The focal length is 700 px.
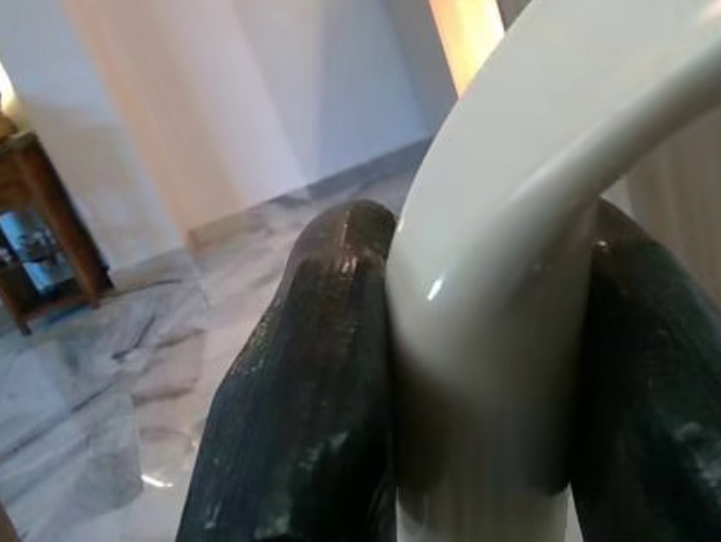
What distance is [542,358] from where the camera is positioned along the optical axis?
6.5 centimetres

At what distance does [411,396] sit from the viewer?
7.0 cm

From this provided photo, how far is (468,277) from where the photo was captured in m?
0.063

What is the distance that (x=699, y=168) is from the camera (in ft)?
3.087

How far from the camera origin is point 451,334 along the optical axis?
0.214 ft

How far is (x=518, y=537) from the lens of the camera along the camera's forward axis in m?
0.081

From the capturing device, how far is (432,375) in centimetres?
6.8

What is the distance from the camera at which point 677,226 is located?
3.213 ft

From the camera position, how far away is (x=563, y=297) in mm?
63
